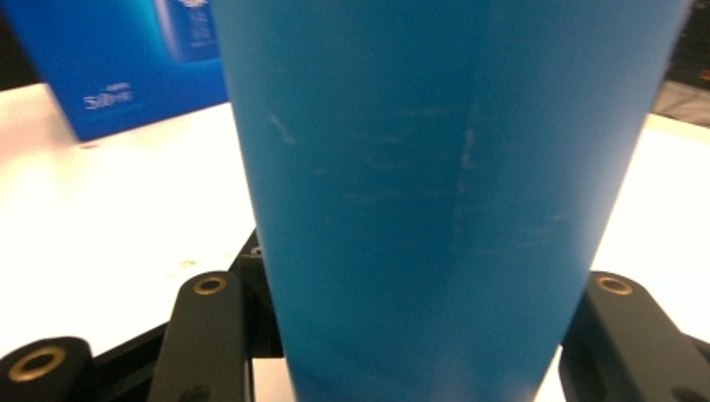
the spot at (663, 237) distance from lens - 20.6 cm
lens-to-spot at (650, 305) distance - 6.8 cm
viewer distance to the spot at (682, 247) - 19.9 cm
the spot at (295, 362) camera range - 6.9 cm
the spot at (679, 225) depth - 21.4 cm
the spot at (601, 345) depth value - 6.1 cm
